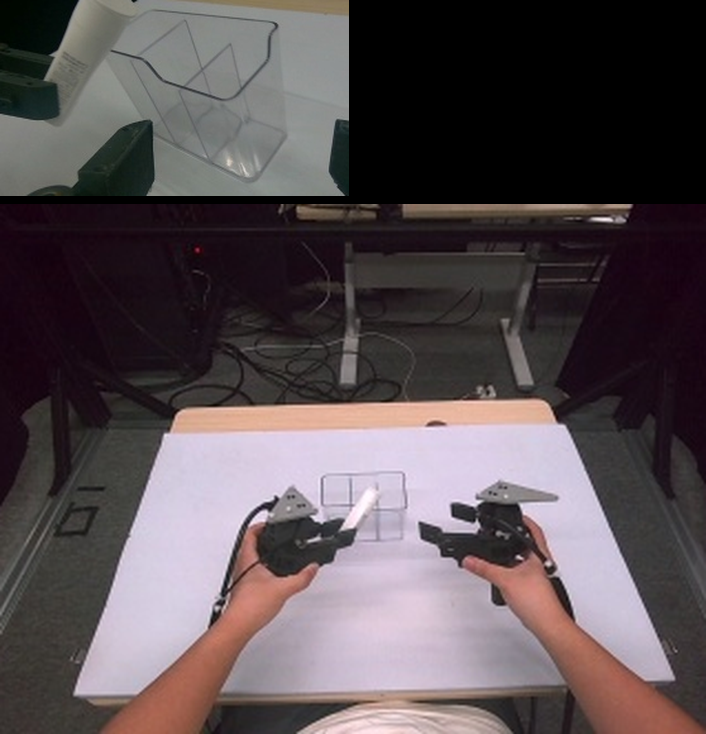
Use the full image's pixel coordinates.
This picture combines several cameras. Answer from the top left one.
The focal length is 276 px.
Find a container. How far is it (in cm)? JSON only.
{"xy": [253, 96], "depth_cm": 16.6}
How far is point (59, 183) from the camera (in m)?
0.26
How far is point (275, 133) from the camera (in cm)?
21.3
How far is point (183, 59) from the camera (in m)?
0.23
